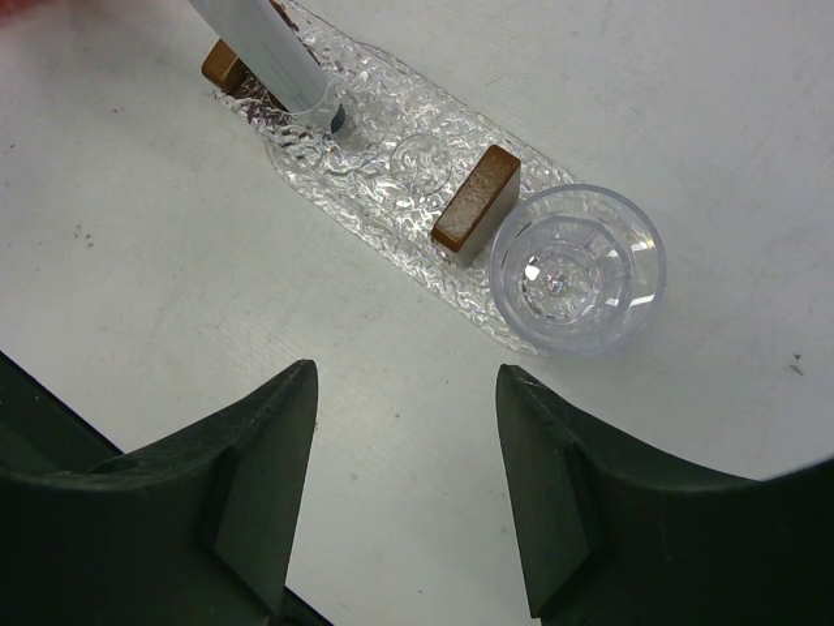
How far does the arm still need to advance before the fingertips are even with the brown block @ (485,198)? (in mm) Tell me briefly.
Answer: Something like 135 mm.
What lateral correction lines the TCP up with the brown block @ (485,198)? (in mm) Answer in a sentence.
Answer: It comes to 40 mm to the right.
